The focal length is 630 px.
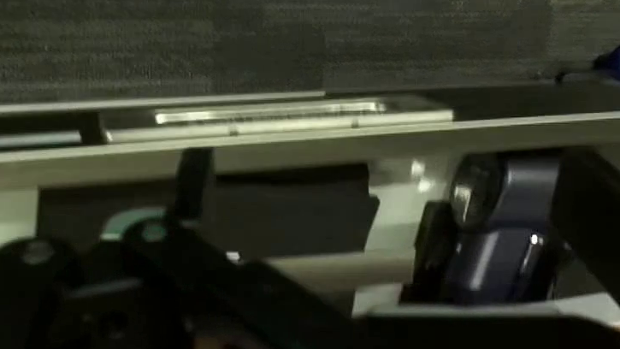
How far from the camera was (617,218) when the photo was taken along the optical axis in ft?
0.45

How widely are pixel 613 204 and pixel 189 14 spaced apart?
117.5 centimetres

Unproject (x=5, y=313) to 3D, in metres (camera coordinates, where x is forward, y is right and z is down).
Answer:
(0.090, -0.044, 0.020)

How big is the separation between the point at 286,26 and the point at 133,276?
1231 millimetres

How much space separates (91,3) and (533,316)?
120.4 centimetres

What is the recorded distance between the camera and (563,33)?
152.5cm

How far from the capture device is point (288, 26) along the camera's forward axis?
1.30 metres

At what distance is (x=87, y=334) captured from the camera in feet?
0.37

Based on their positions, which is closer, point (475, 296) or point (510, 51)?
point (475, 296)

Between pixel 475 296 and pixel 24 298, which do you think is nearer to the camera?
pixel 24 298

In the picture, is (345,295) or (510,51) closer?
(345,295)

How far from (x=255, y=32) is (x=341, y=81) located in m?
0.22

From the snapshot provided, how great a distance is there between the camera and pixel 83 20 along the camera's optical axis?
3.815 ft

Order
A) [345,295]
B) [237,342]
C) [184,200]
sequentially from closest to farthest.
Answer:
[237,342]
[184,200]
[345,295]

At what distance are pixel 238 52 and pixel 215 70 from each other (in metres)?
0.06

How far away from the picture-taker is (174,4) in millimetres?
1211

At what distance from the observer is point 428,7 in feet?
4.57

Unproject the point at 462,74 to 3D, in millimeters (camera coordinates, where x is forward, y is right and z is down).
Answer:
(1465, 350, -232)

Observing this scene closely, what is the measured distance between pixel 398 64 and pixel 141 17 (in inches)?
22.36

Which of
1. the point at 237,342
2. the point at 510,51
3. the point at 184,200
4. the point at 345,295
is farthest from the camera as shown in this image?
the point at 510,51

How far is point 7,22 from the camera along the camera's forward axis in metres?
1.12

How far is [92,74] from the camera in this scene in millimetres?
1192

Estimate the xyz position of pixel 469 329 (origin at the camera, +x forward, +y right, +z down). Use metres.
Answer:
(0.095, 0.023, 0.023)
